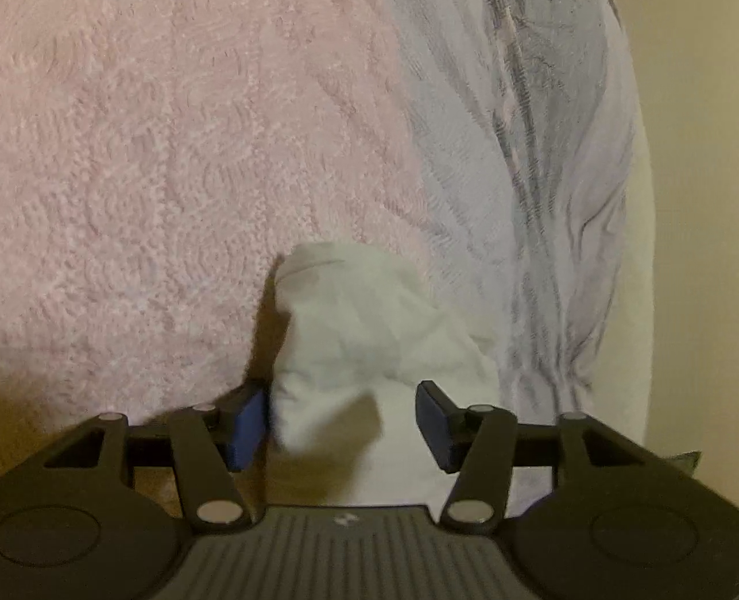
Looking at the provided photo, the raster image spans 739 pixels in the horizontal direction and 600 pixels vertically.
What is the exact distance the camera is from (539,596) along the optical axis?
0.142ft

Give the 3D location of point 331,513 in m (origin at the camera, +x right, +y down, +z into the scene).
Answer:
(-0.006, 0.034, 0.063)

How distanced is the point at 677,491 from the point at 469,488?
0.133 ft

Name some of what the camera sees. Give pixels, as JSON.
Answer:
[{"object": "pink fleece blanket", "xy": [124, 137]}, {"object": "grey-patterned quilt", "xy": [533, 109]}, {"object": "folded white garment", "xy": [371, 344]}]

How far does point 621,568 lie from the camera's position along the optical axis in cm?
4.4

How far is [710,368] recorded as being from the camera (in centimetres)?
85.0

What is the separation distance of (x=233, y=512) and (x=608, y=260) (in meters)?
0.970

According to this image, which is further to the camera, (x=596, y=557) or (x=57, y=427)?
(x=57, y=427)

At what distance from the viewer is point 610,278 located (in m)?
0.858

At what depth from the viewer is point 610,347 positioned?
89.1 centimetres

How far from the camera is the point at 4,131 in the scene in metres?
0.066

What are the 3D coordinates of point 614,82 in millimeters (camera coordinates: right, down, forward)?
(485, -419, 654)

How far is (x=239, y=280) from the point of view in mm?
133

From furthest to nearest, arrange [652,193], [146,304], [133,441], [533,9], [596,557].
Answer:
[652,193] → [533,9] → [146,304] → [133,441] → [596,557]

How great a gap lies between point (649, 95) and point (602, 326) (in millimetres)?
688

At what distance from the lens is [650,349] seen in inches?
36.84

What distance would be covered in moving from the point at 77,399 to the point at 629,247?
1.069 meters

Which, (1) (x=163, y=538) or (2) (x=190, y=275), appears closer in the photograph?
(1) (x=163, y=538)
